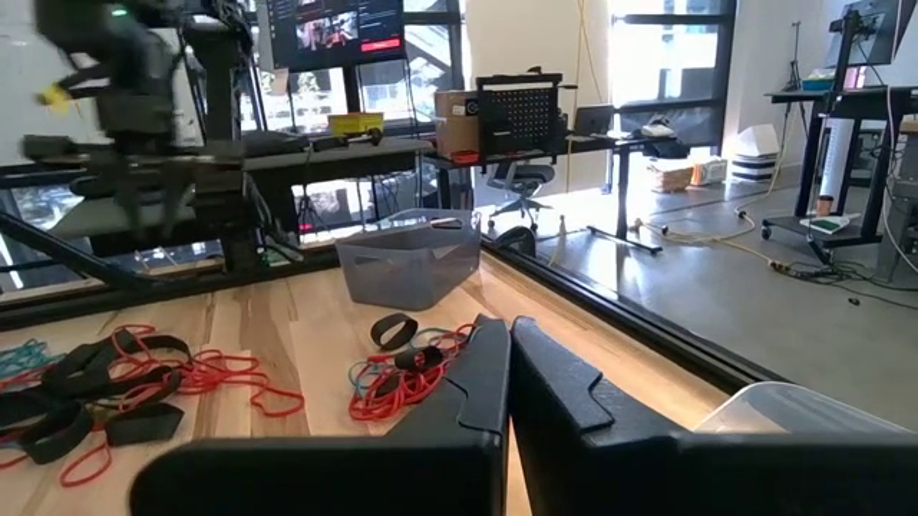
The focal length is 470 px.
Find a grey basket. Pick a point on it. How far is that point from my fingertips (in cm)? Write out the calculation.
Where the fingertips would meet: pixel (513, 339), depth ≈ 10.9 cm
Grey basket: pixel (409, 260), depth ≈ 54.6 cm
Ahead = object depth - fingertip depth = 54.6 - 10.9 = 43.7 cm
Right of the fingertips ≈ -7.9 cm
Down from the fingertips ≈ -1.9 cm
Straight-line distance = √(ahead² + right² + down²) = √(43.7² + (-7.9)² + (-1.9)²) = 44.4 cm
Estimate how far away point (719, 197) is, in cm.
443.8
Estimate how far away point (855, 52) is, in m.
2.969
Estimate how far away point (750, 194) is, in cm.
445.5
